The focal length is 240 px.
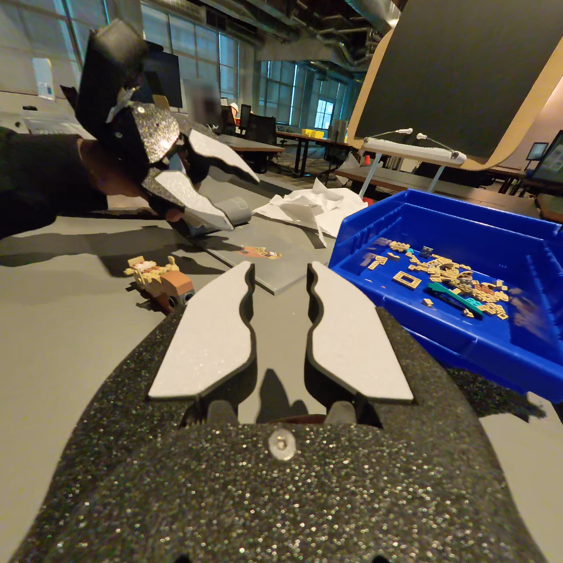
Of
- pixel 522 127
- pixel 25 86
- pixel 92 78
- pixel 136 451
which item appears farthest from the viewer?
pixel 25 86

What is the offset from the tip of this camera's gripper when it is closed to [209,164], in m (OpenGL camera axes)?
(-0.086, 0.131, -0.141)

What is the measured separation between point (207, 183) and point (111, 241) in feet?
1.34

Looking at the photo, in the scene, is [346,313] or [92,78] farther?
[92,78]

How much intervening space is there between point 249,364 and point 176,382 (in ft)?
0.07

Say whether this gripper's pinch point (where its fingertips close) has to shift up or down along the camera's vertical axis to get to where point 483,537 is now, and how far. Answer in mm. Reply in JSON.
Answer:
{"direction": "down", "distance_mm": 52}

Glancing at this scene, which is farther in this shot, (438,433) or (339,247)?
(339,247)

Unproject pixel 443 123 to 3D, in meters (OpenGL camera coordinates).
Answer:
(0.314, 0.307, -0.458)

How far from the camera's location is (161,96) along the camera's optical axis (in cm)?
296.0

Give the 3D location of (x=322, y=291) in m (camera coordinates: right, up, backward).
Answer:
(0.018, -0.004, -0.102)

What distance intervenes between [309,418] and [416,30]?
0.73 meters

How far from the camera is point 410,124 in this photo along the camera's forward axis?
49.6cm

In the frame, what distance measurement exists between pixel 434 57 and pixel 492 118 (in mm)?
176

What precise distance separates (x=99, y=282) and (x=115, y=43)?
0.22m

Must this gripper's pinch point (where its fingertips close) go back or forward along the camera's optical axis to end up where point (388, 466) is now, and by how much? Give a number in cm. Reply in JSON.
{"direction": "back", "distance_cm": 9.7}

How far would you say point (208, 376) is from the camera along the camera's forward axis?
0.220ft

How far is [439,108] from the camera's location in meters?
0.46

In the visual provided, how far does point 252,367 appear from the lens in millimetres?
73

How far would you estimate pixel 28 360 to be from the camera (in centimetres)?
18.6

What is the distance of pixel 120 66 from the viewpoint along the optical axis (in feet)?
0.56

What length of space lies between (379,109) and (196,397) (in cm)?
67.9

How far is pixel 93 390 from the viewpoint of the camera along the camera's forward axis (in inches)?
6.81

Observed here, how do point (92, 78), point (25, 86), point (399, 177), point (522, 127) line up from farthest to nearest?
1. point (25, 86)
2. point (399, 177)
3. point (522, 127)
4. point (92, 78)

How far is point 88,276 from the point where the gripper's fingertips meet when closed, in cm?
26.5

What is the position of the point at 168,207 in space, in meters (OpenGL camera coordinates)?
(-0.126, 0.082, -0.263)

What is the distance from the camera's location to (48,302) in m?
0.24

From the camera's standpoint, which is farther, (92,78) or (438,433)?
(92,78)
